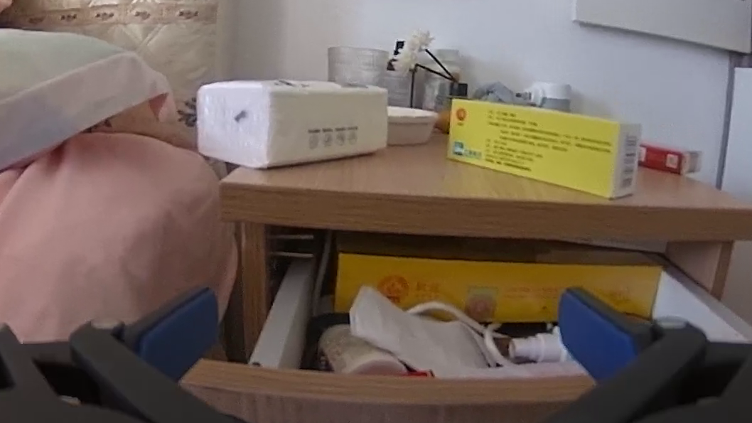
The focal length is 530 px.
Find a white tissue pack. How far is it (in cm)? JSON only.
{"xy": [254, 124], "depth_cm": 35.3}
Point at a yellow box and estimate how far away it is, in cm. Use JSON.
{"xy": [581, 153], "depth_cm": 35.3}
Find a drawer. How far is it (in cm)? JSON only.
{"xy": [281, 399], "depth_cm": 15.6}
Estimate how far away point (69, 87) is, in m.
0.362
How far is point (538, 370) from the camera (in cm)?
34.4
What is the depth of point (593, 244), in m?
0.409
